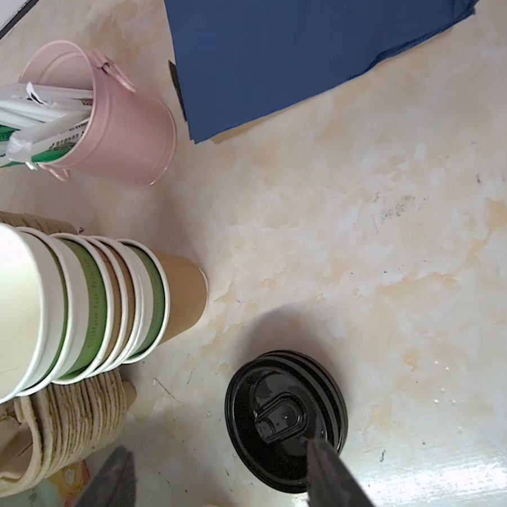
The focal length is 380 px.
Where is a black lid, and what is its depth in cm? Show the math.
Pixel: (285, 407)
Edge pixels: (243, 462), (325, 370)
Apparent span = √((325 - 243)² + (462 - 370)²) = 123 px
Physical span ≈ 9.5 cm
Depth = focal length × physical span / apparent span = 380 × 9.5 / 123 = 29.3 cm
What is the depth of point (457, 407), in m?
0.276
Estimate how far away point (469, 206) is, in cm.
27.9
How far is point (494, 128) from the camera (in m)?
0.275
